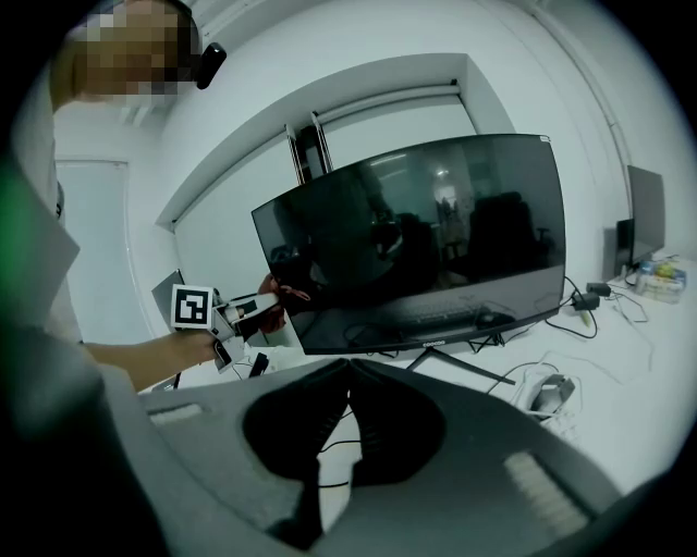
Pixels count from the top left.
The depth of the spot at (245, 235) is 0.792 meters.
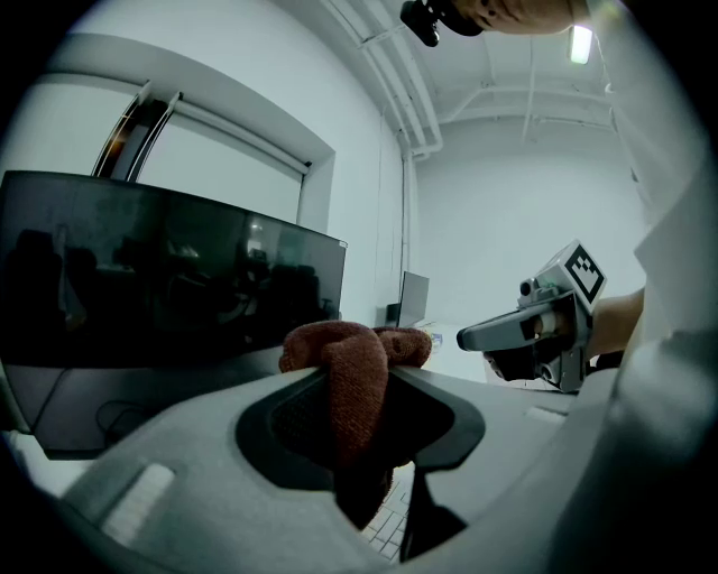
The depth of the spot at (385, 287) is 1.321 meters.
